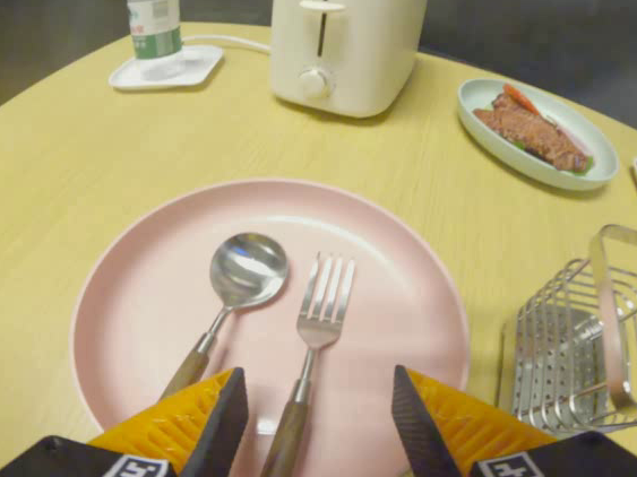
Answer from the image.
- Need to know the nearer one: the spoon at (226, 302) or the toaster at (344, 36).
= spoon
- Need to know the nearer one: the pink plate at (389, 305) or the fork at (301, 395).
= fork
- Need to know the nearer one: the surface at (368, 302) or the surface at (384, 382).
= surface at (384, 382)
- Need to know the nearer one: the surface at (491, 269) or the surface at (363, 154).
= surface at (491, 269)
- Need to know the nearer one: the surface at (149, 327) or the surface at (567, 12).
= surface at (149, 327)
- distance from camera to the surface at (190, 311) in cm? Round it.
= 20
